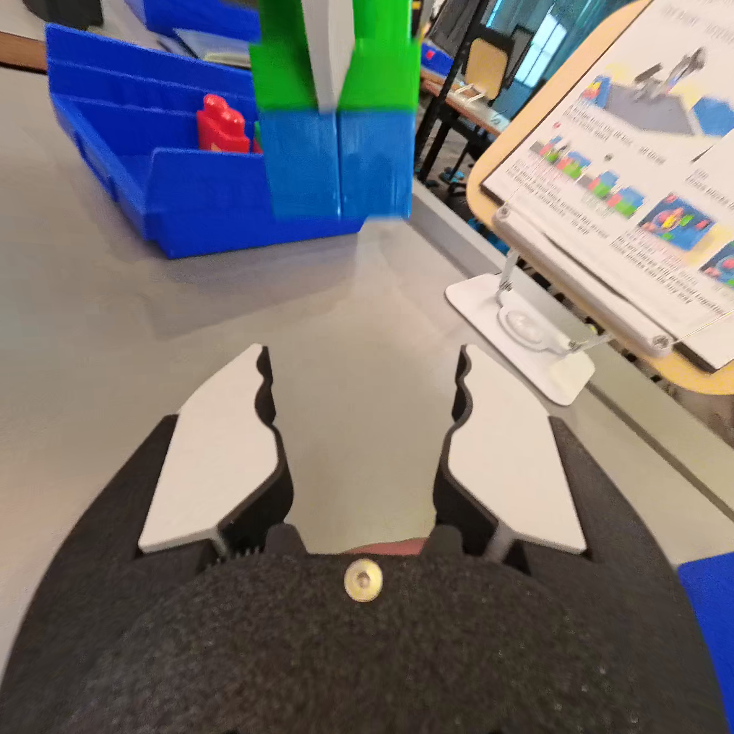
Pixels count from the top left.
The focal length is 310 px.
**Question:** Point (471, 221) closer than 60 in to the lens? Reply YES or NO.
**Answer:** NO

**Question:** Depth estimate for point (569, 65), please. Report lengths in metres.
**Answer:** approx. 0.317 m

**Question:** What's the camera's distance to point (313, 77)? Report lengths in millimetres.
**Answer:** approx. 109 mm

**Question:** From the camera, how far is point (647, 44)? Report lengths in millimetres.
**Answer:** approx. 290 mm

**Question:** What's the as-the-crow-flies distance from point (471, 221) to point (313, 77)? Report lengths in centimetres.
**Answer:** approx. 224.9 cm

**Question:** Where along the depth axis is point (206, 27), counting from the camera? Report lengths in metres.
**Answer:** approx. 0.607 m

